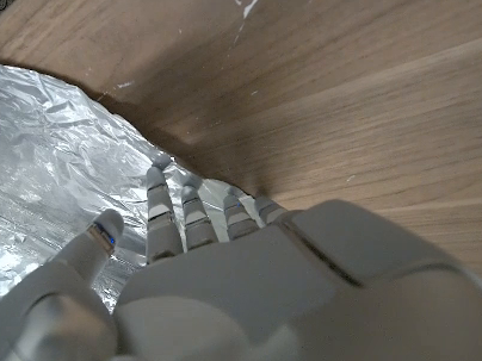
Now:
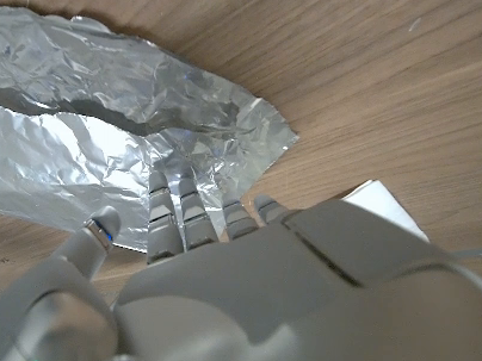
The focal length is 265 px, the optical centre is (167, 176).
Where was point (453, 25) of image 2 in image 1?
[379, 183]
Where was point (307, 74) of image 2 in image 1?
[273, 191]
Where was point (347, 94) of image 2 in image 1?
[305, 209]
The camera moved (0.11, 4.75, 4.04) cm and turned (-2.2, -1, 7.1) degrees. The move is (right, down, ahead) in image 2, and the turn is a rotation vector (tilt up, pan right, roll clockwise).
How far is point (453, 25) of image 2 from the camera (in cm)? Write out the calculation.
Same point in image 1: (379, 183)
Lens distortion: small, but non-square pixels can throw off triangulation
Estimated depth ≈ 12.8 cm
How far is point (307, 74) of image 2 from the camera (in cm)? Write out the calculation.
Same point in image 1: (273, 191)
Lens distortion: small, but non-square pixels can throw off triangulation
Estimated depth ≈ 15.5 cm
